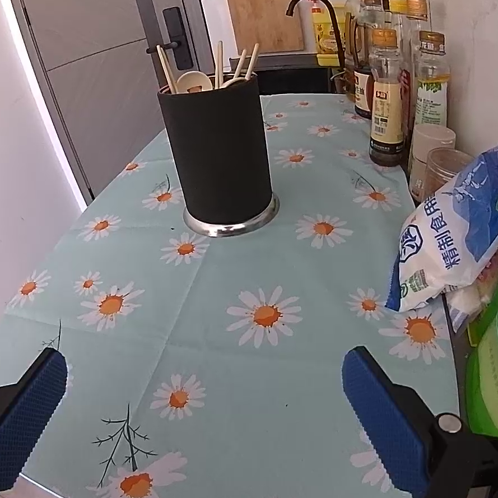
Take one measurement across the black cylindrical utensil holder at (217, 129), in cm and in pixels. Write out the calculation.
Actual size ≈ 10.0 cm
Edge pixels: (176, 166), (266, 151)
Size in the image = sqrt((266 - 176)^2 + (166 - 151)^2) = 91 px
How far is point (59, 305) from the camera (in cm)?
35.9
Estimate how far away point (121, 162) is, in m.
1.710
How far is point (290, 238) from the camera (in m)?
0.362
